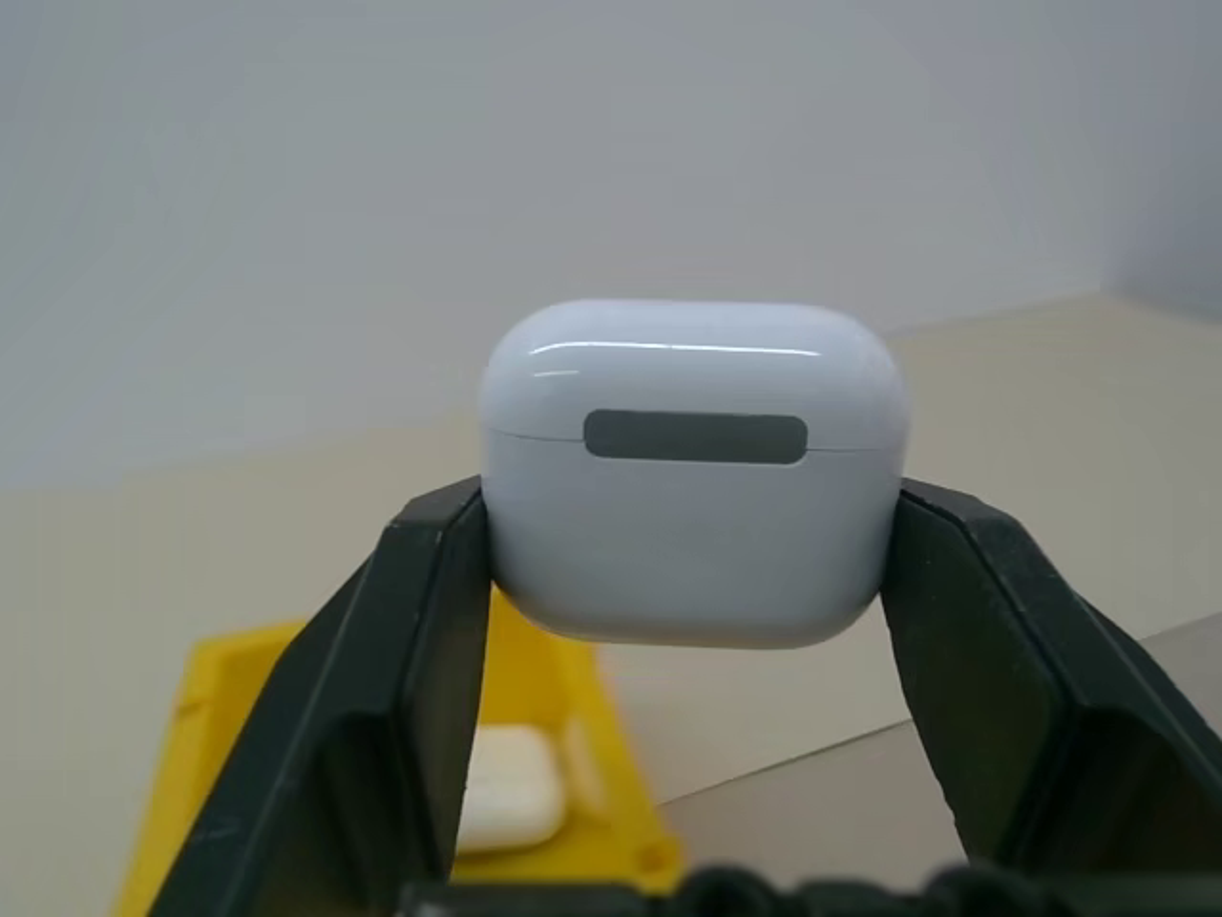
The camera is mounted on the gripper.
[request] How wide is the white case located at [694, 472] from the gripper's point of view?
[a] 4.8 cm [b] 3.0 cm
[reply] a
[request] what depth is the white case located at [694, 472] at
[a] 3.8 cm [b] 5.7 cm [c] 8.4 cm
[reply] c
